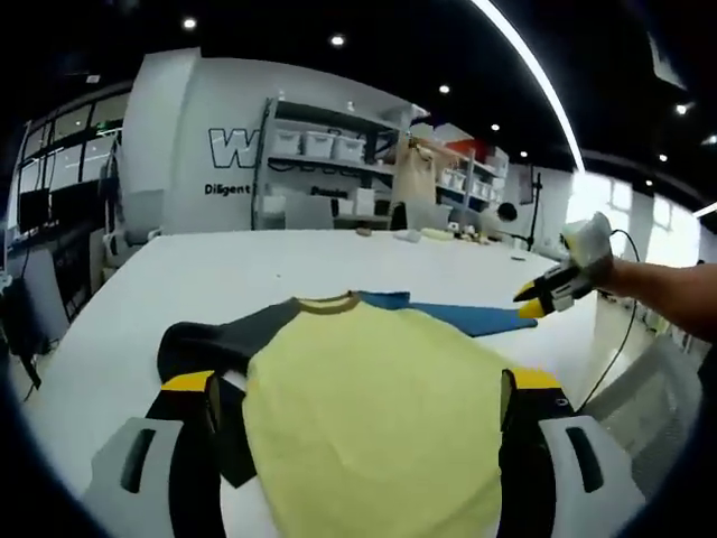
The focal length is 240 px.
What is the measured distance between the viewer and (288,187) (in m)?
2.561

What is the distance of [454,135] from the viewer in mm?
3937

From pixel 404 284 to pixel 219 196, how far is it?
2.410 m

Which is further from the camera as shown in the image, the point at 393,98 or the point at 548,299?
the point at 393,98

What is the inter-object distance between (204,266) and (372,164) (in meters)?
2.867

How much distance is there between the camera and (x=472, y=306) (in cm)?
50.0

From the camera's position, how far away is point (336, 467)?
14.7 centimetres

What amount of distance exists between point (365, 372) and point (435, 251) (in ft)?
2.748

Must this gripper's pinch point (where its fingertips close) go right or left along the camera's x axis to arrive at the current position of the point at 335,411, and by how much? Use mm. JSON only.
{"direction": "left", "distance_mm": 26}

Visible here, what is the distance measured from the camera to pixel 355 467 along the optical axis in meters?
0.149

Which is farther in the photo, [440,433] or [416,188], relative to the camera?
[416,188]

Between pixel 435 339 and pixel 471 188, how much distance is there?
12.691 feet

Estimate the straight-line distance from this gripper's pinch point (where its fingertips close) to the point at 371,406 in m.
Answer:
0.134

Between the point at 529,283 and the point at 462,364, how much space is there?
179 millimetres

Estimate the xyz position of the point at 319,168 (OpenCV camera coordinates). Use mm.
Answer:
(-538, -1230, 2698)

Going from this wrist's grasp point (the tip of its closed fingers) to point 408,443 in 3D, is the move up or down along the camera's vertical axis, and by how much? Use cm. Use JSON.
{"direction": "down", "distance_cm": 11.3}

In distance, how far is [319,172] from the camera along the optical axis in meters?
2.711

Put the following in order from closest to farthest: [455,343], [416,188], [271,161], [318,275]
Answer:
[455,343] < [318,275] < [416,188] < [271,161]

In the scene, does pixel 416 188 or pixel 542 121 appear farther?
pixel 542 121

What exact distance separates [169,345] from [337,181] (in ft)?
9.620

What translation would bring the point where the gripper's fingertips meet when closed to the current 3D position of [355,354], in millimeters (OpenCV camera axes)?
(-8, 62, 176)

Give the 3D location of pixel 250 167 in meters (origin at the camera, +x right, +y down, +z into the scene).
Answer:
(-1.247, -1.118, 2.234)

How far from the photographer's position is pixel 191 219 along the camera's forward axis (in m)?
2.009

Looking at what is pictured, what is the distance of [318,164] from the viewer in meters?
2.504

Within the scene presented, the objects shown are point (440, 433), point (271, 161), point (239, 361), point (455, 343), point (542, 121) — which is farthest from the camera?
point (542, 121)

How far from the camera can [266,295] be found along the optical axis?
43.8 cm

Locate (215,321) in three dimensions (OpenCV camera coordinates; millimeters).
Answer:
(-238, 83, 323)
